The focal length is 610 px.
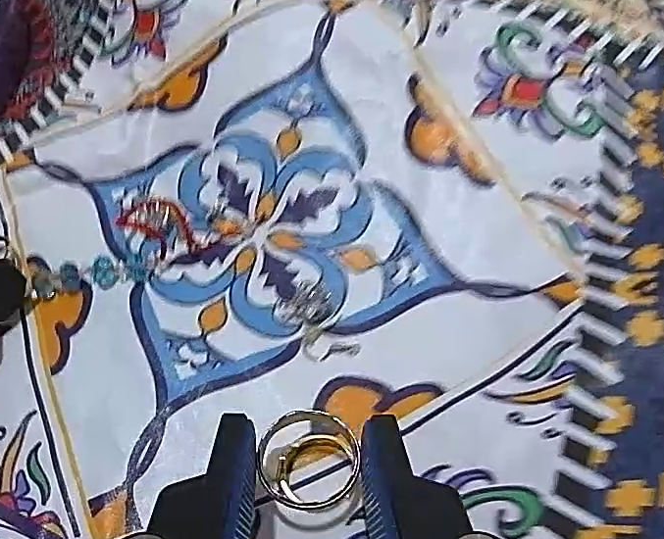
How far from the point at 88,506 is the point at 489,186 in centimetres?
14.2

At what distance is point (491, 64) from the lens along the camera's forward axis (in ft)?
0.625

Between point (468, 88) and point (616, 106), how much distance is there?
52 mm

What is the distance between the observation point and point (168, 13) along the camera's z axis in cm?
20.6

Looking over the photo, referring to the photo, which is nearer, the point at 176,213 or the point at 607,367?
the point at 607,367

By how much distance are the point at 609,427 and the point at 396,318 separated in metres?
0.064

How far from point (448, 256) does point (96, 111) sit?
13.4 cm

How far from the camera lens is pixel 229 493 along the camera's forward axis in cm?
9.2

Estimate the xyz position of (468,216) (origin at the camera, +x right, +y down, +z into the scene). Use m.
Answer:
(0.040, -0.016, 0.175)

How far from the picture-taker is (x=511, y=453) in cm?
12.8

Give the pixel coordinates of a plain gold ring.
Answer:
(309, 467)

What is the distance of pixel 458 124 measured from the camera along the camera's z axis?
18.3 centimetres

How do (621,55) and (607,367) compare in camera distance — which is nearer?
(607,367)

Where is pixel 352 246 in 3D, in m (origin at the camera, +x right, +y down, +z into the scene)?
(0.006, -0.007, 0.175)

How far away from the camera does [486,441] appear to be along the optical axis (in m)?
0.133

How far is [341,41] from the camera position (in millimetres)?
192

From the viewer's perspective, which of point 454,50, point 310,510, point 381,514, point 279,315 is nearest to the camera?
point 381,514

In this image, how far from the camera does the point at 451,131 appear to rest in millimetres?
183
